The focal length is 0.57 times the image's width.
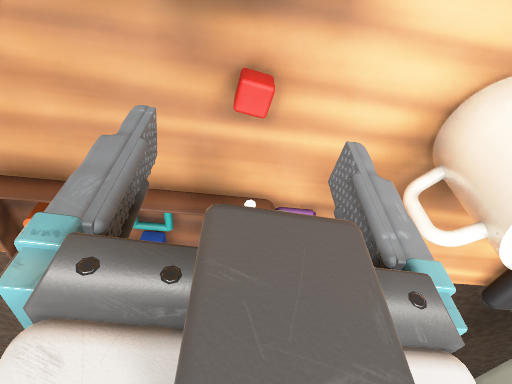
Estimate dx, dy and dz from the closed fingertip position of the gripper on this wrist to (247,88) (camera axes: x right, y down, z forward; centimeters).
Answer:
(-0.3, -4.4, 3.6)

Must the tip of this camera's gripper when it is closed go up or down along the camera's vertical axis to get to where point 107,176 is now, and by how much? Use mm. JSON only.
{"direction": "down", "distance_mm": 18}

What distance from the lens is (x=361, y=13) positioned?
0.610ft

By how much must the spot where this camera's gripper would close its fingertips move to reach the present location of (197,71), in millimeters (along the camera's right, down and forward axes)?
(-38, -61, 52)

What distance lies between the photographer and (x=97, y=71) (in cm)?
20.9

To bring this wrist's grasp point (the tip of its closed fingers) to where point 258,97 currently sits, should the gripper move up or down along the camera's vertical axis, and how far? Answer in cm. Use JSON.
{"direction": "up", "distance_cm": 3.9}

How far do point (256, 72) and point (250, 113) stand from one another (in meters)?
0.028

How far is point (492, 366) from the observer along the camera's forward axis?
2.719 m

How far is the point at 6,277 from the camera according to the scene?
70mm

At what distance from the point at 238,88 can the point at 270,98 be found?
2.2cm

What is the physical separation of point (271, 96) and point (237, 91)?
0.023m

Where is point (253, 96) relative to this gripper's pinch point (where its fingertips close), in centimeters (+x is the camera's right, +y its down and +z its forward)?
(0.1, -4.0, 4.0)

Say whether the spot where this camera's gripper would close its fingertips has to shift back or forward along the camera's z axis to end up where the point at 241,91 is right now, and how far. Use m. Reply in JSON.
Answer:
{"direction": "forward", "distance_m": 0.038}

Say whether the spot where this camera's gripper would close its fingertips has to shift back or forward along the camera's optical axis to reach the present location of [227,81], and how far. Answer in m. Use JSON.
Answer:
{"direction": "forward", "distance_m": 0.057}

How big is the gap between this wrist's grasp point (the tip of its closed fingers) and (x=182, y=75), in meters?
0.094

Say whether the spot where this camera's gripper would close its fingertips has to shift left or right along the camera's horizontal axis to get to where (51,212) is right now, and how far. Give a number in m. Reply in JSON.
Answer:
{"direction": "left", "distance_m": 0.055}

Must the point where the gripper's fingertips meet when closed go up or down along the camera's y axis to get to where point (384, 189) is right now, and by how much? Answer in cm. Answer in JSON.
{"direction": "down", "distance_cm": 2.2}

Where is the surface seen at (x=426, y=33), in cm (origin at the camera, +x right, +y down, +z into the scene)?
(11.1, -10.3, 19.4)

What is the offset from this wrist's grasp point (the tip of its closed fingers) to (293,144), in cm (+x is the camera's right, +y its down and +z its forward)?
(3.4, -1.6, 9.2)

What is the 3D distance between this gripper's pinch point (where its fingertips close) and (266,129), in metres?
0.088
